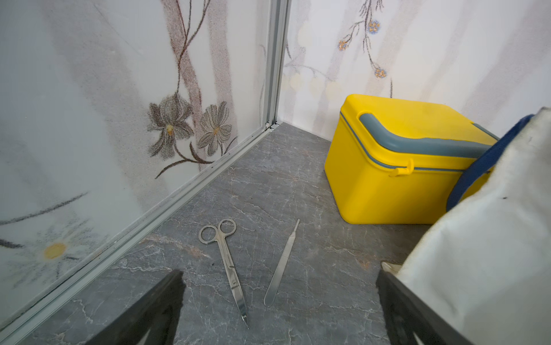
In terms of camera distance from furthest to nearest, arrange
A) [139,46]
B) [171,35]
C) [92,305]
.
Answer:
[171,35], [139,46], [92,305]

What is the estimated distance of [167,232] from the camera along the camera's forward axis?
0.881ft

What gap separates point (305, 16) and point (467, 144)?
0.383 meters

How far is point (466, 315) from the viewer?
0.563 ft

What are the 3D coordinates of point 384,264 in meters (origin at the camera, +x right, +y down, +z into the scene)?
(0.147, 0.125, 0.272)

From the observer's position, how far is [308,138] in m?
0.490

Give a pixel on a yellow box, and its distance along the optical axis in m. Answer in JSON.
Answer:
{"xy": [396, 167], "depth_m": 0.231}

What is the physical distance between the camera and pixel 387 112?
28.0 cm

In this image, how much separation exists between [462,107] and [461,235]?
313 mm

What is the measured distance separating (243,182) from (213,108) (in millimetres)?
148

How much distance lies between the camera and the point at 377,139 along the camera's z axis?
0.236m

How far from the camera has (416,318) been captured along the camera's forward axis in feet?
0.211

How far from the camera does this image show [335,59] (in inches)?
17.16

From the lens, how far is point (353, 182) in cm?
28.3

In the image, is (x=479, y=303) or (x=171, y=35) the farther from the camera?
(x=171, y=35)

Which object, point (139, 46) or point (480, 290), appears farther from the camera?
point (139, 46)

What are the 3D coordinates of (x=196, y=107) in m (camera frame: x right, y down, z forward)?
(-0.146, -0.103, 0.336)

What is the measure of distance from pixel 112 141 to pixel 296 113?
1.348ft
